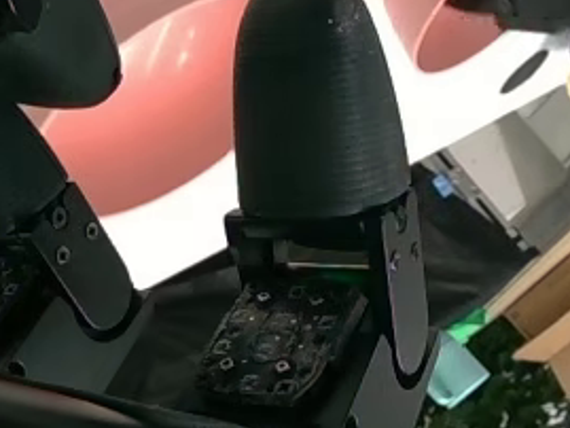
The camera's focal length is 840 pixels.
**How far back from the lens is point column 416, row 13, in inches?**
about 16.2 in

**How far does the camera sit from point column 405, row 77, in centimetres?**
about 58.6 cm

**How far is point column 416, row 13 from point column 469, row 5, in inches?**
about 1.0 in

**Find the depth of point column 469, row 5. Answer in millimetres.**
about 410 mm

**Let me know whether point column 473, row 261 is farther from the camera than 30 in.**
yes

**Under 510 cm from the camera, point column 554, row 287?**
yes

